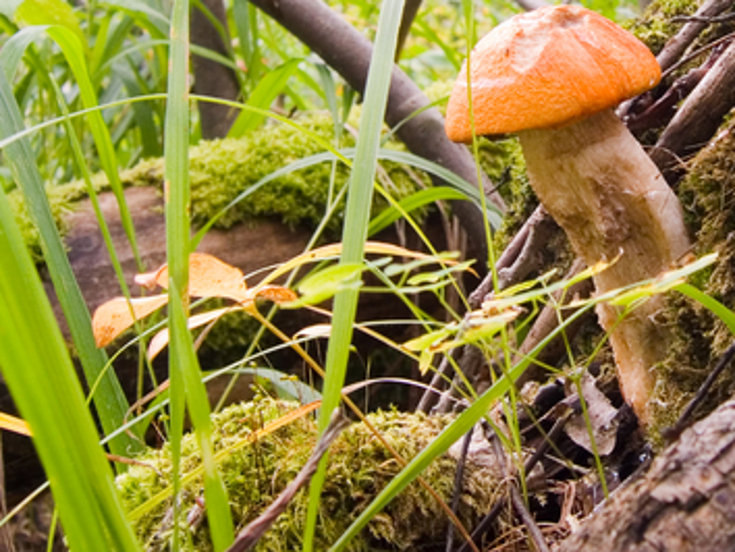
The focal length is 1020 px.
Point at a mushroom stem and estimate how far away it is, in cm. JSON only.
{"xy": [611, 231], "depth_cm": 37.9}
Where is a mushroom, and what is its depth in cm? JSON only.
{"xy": [584, 156], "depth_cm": 37.5}
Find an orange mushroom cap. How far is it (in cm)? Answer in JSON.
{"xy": [547, 73], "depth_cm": 33.8}
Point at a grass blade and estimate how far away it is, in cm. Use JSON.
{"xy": [370, 140], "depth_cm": 27.2}
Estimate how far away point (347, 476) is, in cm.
34.0
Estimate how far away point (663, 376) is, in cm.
37.1
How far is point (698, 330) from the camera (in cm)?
37.1
